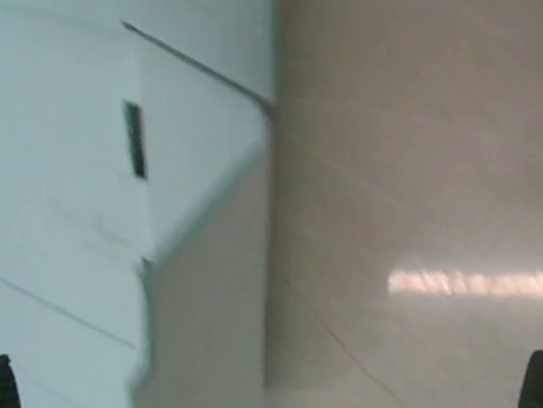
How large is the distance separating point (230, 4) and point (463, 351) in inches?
3.40

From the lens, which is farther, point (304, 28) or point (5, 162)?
point (5, 162)

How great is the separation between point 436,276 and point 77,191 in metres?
0.099

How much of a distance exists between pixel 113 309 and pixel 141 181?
49 mm

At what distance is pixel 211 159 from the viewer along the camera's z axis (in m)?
0.147

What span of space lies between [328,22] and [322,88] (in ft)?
0.044

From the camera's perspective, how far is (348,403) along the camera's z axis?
16.1 cm

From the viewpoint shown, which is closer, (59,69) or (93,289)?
(59,69)

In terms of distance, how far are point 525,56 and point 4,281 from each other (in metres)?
0.181

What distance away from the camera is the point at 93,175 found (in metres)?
0.170

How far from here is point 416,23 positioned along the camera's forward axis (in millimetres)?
110

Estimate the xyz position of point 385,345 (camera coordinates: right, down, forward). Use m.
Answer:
(0.025, 0.031, 0.147)

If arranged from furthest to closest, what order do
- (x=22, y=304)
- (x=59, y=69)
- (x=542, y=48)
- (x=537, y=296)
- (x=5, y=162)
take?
(x=22, y=304), (x=5, y=162), (x=59, y=69), (x=537, y=296), (x=542, y=48)

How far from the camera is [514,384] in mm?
135

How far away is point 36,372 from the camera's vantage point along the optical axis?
0.762ft

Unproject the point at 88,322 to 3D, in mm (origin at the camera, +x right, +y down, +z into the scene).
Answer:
(-57, 36, 201)

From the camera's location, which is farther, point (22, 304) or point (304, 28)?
point (22, 304)

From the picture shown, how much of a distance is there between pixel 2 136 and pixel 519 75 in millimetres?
142

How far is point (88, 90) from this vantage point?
0.157 metres

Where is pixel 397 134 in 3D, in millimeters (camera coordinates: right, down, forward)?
(24, -13, 122)

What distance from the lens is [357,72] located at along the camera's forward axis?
12.0 centimetres

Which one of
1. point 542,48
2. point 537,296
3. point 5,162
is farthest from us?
point 5,162

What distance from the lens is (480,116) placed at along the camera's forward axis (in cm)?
11.3
